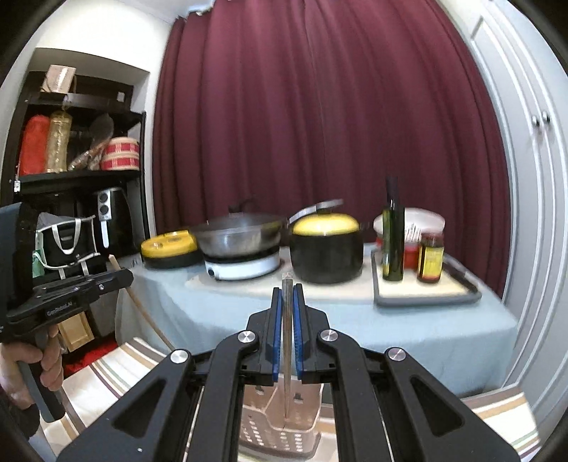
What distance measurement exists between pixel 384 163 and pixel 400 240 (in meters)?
0.444

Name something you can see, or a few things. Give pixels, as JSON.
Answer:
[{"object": "slim metal utensil handle", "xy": [287, 320]}]

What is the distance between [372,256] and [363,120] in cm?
54.0

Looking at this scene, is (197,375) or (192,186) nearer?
(197,375)

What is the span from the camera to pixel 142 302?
641mm

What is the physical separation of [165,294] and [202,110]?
95.6cm

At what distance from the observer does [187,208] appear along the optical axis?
1109 millimetres

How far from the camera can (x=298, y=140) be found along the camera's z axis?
35.88 inches

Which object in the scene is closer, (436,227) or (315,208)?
(436,227)

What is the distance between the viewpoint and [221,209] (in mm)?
1046

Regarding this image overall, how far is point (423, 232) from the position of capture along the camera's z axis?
1.526 feet

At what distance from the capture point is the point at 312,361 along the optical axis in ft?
0.234

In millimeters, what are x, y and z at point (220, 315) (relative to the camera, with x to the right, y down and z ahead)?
(-177, 198, 532)

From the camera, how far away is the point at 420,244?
466mm

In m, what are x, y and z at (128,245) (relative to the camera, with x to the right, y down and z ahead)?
(-0.798, 0.028, 0.882)

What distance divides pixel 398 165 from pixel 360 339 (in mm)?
686

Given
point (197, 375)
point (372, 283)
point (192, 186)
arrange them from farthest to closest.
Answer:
point (192, 186) > point (372, 283) > point (197, 375)

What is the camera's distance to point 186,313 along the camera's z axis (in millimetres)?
551
